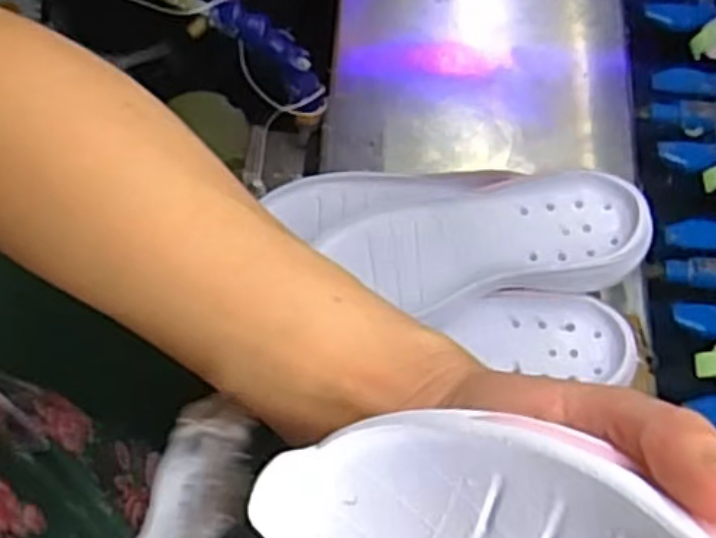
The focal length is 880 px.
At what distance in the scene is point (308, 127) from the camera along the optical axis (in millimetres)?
700

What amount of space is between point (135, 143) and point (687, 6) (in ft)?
1.925

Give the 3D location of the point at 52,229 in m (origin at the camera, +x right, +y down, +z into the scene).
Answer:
(-0.099, -0.013, 0.287)

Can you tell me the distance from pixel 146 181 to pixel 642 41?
1.900 feet

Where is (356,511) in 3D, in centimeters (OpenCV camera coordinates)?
(0.0, 6.9, 25.5)

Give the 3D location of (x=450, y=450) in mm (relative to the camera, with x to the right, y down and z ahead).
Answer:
(25, 48, 238)

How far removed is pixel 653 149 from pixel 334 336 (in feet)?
1.654

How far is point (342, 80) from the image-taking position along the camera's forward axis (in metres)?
0.686

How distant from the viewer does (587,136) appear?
25.76 inches

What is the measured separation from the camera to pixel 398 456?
0.249 metres

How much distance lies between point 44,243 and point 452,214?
1.117 feet

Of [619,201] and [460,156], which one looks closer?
[619,201]

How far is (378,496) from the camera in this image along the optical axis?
9.91 inches

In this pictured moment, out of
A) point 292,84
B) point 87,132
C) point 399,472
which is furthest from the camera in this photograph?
point 292,84

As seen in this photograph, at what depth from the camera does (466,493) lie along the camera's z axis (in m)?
0.234

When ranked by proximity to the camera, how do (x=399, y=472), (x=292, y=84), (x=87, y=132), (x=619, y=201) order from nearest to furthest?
(x=399, y=472)
(x=87, y=132)
(x=619, y=201)
(x=292, y=84)

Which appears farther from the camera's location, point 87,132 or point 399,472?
point 87,132

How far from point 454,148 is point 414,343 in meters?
0.408

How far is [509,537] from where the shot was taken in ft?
0.733

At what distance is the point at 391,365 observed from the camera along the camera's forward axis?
0.892 feet

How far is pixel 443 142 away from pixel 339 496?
44.5cm

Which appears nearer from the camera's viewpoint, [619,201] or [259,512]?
[259,512]

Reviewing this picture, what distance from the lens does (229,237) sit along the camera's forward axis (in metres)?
0.284
